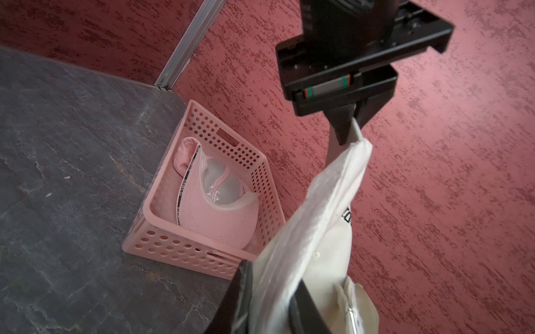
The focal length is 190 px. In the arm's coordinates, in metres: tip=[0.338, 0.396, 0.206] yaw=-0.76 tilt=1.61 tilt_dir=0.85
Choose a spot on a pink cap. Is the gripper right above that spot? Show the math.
Pink cap: at (216, 219)
Going straight down, the gripper lands: below the image
Error right in the image ≈ 0.019 m
Error up in the image ≈ 0.202 m
Image right, in the arm's axes = (cos(yaw), sin(yaw)) = (cos(-0.76), sin(-0.76)) = (0.725, -0.689)
Image up, in the arm's axes = (-sin(yaw), cos(yaw)) = (0.689, 0.725)
Move = error right × image right + error up × image up = 0.019 × (0.725, -0.689) + 0.202 × (0.689, 0.725) = (0.153, 0.133) m
New position = tip + move = (0.338, 0.396) + (0.153, 0.133) = (0.491, 0.529) m
Distance to move = √(0.153² + 0.133²) = 0.203 m
Lined up (within 0.02 m)? 0.203 ≥ 0.02, so no
